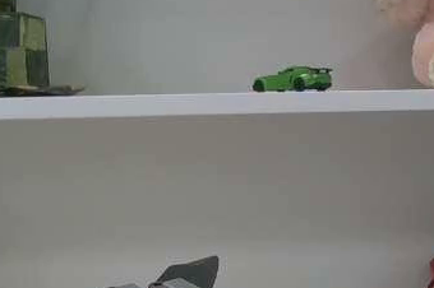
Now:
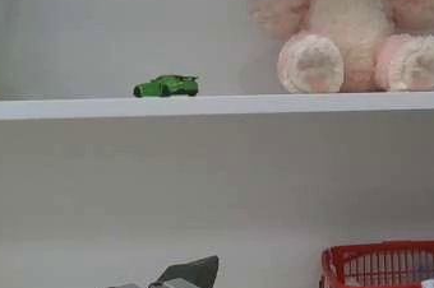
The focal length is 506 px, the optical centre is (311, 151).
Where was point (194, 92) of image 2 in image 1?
[326, 86]
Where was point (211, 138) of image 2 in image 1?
[307, 138]
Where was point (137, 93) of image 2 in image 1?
[258, 87]
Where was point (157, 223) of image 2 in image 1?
[247, 231]
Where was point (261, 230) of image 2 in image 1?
[359, 238]
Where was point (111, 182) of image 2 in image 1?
[199, 186]
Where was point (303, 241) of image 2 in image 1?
[403, 251]
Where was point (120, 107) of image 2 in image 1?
[256, 102]
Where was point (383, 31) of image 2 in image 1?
out of view
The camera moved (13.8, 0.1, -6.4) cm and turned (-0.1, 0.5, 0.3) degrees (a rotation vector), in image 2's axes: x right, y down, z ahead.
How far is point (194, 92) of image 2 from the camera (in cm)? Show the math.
In image 1: (326, 86)
Lens distortion: small
Corrected for the turn = (326, 86) rotated by (0.1, -0.5, -0.3) degrees = (321, 85)
Shift in x = 321 - 194 = 127 px
Pixels from centre = 321 - 311 = 10 px
Depth = (focal length × move right - pixels from centre × move ahead) / shift = (506 × 13.8 - 10 × (-6.4)) / 127 = (6982.8 - (-64)) / 127 = 7046.8 / 127 = 55.5 cm
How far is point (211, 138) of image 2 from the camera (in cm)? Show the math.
In image 1: (307, 138)
Lens distortion: small
Corrected for the turn = (307, 138) rotated by (0.1, -0.5, -0.3) degrees = (303, 137)
Shift in x = 303 - 211 = 92 px
Pixels from centre = 303 - 311 = -8 px
Depth = (focal length × move right - pixels from centre × move ahead) / shift = (506 × 13.8 - (-8) × (-6.4)) / 92 = (6982.8 - 51.2) / 92 = 6931.6 / 92 = 75.3 cm
